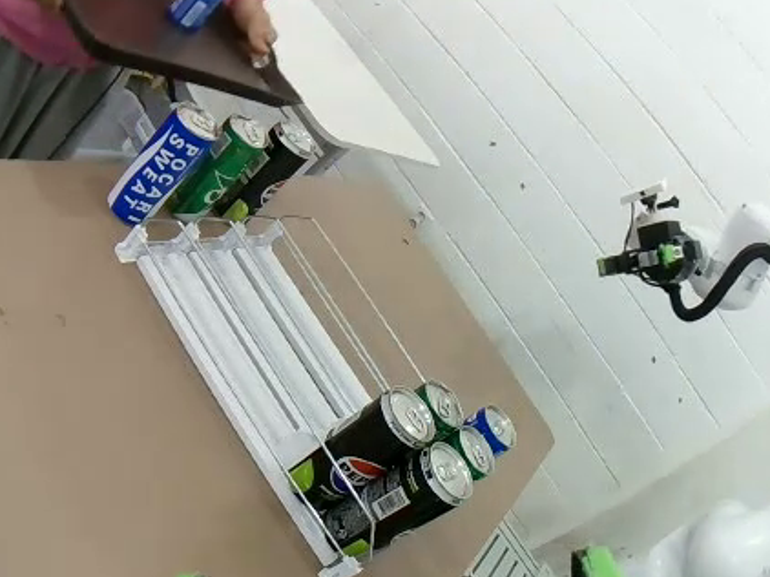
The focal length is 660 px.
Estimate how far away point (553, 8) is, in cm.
191.9
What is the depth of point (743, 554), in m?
0.824
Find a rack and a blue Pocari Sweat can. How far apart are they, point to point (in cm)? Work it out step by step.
Rack: pixel (267, 358), depth ≈ 67.0 cm
Blue Pocari Sweat can: pixel (495, 426), depth ≈ 67.0 cm
Offset across the image ≈ 24.4 cm
Depth offset = 67.0 − 67.0 = 0.0 cm
Straight-line distance = √(offset across the image² + depth offset²) = √(24.4² + 0.0²) = 24.4 cm
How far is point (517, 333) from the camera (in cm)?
218.6
